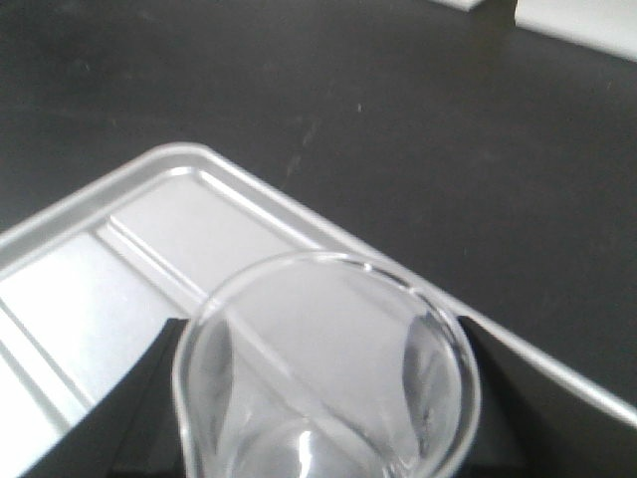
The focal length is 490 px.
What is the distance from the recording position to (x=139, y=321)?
0.15 meters

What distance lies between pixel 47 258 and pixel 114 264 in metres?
0.02

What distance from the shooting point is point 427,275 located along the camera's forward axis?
0.17 meters

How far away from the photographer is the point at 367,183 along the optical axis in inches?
7.96

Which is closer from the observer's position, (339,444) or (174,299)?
(339,444)

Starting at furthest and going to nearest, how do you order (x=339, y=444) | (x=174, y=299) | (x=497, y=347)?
(x=174, y=299) → (x=339, y=444) → (x=497, y=347)

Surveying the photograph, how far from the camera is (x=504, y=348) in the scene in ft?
0.32

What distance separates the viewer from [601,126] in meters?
0.23

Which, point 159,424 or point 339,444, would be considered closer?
point 159,424

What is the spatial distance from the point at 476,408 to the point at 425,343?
23mm

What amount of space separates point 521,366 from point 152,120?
0.657 feet

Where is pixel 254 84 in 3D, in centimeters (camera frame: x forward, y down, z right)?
(26.0, -7.3, -3.4)

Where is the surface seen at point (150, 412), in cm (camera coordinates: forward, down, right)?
(7.9, 3.0, -2.7)

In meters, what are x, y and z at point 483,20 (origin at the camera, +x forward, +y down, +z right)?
(0.309, -0.126, 0.102)

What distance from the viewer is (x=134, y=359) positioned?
147mm

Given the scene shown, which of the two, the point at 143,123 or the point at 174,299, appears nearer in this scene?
the point at 174,299

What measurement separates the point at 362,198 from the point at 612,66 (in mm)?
174

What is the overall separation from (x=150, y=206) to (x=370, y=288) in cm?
11.0

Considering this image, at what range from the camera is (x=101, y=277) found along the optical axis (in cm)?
16.7

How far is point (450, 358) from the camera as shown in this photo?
0.10 metres

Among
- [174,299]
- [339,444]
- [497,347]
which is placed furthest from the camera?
[174,299]

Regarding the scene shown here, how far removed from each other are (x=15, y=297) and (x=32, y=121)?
4.35 inches

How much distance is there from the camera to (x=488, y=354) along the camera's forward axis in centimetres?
9.6
